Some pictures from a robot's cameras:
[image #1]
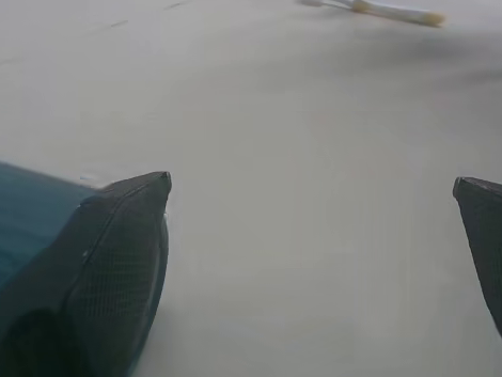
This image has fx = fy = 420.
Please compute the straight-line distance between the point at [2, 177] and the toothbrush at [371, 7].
roughly 0.46 m

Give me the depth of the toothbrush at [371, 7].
Roughly 0.48 m from the viewpoint.

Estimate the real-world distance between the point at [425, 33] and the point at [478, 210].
About 0.43 m, straight-line.

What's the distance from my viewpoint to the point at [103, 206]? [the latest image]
About 0.07 m from the camera.

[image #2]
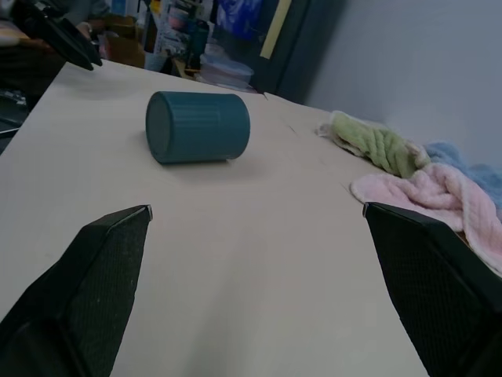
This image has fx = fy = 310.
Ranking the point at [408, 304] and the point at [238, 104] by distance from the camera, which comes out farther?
It would be the point at [238, 104].

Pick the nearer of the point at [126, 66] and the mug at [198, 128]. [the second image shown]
I'd say the mug at [198, 128].

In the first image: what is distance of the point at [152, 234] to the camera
It's about 0.09 m away.

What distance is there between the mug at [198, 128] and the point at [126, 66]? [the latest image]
roughly 0.38 m

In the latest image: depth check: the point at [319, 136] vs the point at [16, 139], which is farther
The point at [319, 136] is deeper.

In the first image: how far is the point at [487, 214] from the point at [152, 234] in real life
Roughly 0.07 m in a straight line.

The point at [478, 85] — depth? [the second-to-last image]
Around 0.36 m.

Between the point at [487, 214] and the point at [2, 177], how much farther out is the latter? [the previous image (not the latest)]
Something like 0.05 m.

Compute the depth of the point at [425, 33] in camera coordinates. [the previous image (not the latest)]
That's 0.45 m.

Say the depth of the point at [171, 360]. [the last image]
Depth: 0.17 m.

